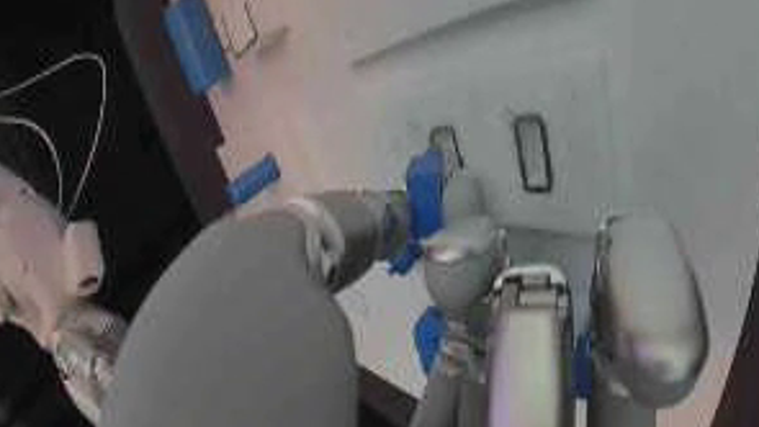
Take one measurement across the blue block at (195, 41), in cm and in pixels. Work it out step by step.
Physical size ≈ 6.1 cm
Edge pixels: (180, 0), (212, 87)
Size in the image = √((212 − 180)² + (87 − 0)²) = 93 px
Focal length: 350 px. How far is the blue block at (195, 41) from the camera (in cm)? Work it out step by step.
Depth = focal length × physical size / size in the image = 350 × 6.1 / 93 = 23.0 cm
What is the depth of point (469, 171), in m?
0.132
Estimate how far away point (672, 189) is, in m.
0.087
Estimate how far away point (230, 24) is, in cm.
17.9
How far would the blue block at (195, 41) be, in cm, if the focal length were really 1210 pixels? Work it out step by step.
Depth = focal length × physical size / size in the image = 1210 × 6.1 / 93 = 79.4 cm
